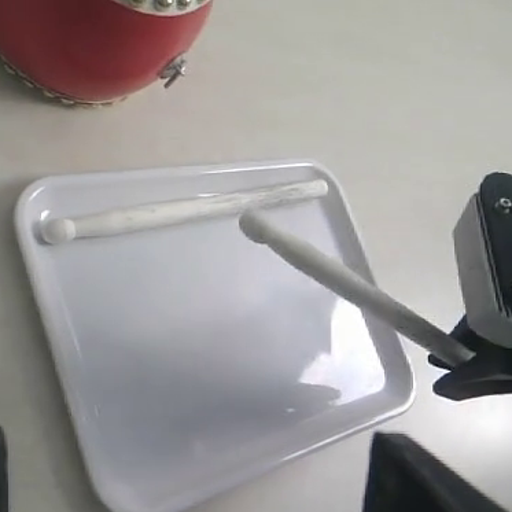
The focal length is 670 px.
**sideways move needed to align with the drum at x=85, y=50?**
left by 5.6cm

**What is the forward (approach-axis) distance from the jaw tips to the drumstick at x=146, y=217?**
about 29.9cm

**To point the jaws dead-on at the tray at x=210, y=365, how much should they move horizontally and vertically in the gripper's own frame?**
right by 1.1cm, down by 10.9cm

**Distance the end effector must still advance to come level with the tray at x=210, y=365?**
about 26.6cm

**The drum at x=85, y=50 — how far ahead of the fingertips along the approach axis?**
about 28.1cm

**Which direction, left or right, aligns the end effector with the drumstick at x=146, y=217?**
left

